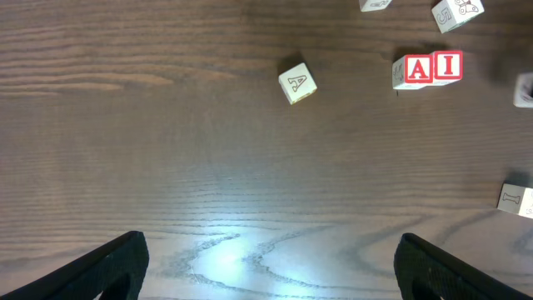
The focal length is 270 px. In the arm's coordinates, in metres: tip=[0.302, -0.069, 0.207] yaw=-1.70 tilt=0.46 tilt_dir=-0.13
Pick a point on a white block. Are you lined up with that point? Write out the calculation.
White block: pixel (296, 82)
Going straight down, the gripper lands at: (267, 179)
Offset right in the picture ≈ 0.029 m
Offset up in the picture ≈ 0.105 m
Picture right, in the arm's axes = (cos(yaw), sin(yaw)) = (cos(-1.70), sin(-1.70)) = (-0.129, -0.992)
Picture up, in the arm's axes = (-sin(yaw), cos(yaw)) = (0.992, -0.129)
Move = offset right × picture right + offset up × picture up = 0.029 × (-0.129, -0.992) + 0.105 × (0.992, -0.129) = (0.100, -0.042) m
Goal = tip + move = (0.302, -0.069) + (0.100, -0.042) = (0.402, -0.111) m
Length of the move = √(0.100² + (-0.042)²) = 0.108 m
Lined up (within 0.02 m)? 0.108 ≥ 0.02, so no
